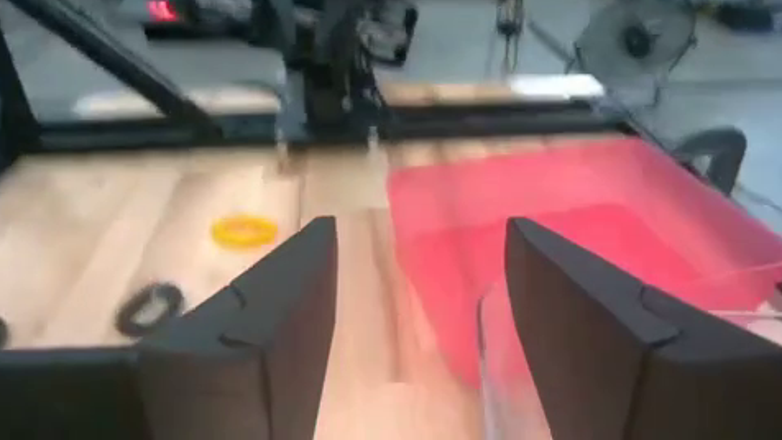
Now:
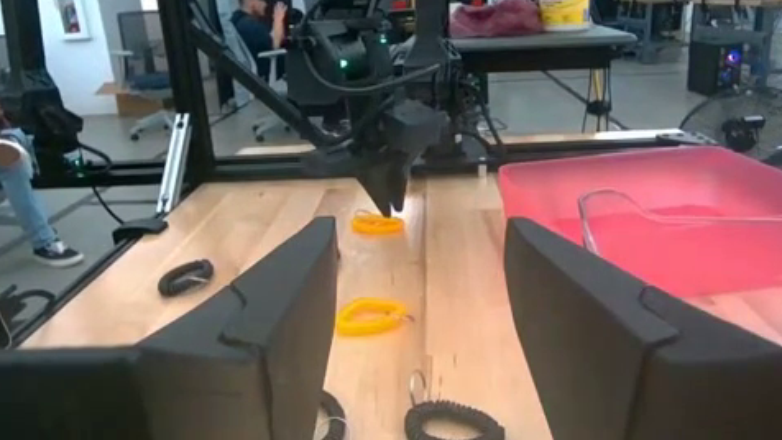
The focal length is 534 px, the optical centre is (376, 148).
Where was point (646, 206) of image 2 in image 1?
[556, 203]
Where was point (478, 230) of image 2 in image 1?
[361, 242]
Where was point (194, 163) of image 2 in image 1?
[8, 131]
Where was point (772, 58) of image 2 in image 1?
out of view
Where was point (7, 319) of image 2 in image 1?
out of view
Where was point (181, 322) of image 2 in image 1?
on the gripper
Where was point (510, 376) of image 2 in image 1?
out of view
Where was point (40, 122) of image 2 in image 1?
out of view
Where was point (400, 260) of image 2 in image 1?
hidden
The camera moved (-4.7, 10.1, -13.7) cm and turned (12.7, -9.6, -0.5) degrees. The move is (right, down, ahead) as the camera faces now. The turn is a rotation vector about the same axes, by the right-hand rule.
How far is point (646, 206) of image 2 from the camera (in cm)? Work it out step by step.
Match in image 1: (556, 203)
Lens distortion: small
Without the rotation = (556, 203) rotated by (-12.7, 9.6, 0.5) degrees = (675, 340)
Shift in y = 340 - 206 = 134 px
Pixels from centre = 340 - 148 = 192 px
Depth = (focal length * move down - pixels from centre * move ahead) / shift = (534 * 10.1 - 192 * (-13.7)) / 134 = (5393.4 - (-2630.4)) / 134 = 8023.8 / 134 = 59.9 cm
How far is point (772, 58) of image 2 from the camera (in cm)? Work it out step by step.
Match in image 1: out of view, so can't triangulate
Estimated depth ~ 376.2 cm
